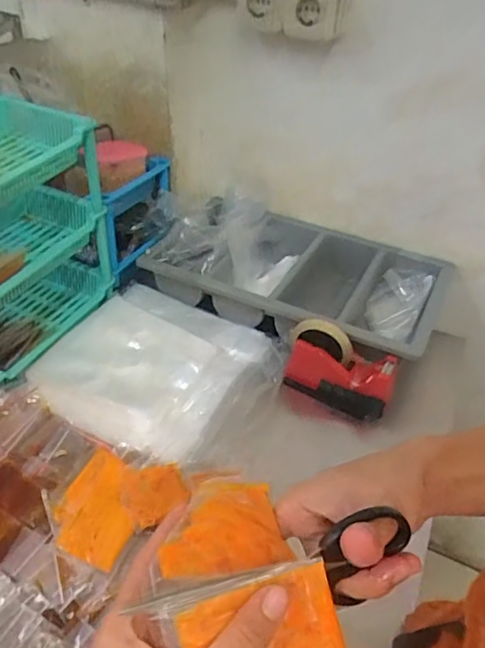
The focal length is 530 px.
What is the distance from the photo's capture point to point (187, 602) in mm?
259

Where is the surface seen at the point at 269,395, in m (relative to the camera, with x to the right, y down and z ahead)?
(0.040, 0.105, 0.785)

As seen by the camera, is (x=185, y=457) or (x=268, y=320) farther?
(x=268, y=320)

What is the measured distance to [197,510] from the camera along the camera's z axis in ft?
1.022

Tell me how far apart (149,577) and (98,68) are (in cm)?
84.9

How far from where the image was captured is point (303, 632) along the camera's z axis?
25.8cm

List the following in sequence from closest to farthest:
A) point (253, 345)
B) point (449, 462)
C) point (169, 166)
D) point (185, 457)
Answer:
point (449, 462), point (185, 457), point (253, 345), point (169, 166)

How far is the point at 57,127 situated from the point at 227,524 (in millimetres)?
703

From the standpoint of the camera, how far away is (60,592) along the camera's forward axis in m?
0.560

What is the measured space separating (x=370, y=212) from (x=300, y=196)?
13.3 cm

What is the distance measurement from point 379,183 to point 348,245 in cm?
11.9

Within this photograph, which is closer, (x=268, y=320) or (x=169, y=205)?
(x=268, y=320)

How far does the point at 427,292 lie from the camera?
35.59 inches

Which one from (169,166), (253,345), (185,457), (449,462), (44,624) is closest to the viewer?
(449,462)

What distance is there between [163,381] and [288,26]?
1.896ft

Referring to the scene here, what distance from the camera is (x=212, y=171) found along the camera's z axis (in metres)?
1.019

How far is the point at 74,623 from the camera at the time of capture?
53.8 centimetres

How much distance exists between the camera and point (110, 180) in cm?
91.8

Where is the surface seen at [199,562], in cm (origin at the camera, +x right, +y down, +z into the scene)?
(-2.3, 12.8, 28.5)

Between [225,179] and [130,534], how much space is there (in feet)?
2.164

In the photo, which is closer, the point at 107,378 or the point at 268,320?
the point at 107,378

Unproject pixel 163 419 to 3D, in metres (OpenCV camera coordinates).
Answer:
(-0.109, 0.131, 0.733)

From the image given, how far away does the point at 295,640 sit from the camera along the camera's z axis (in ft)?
0.841
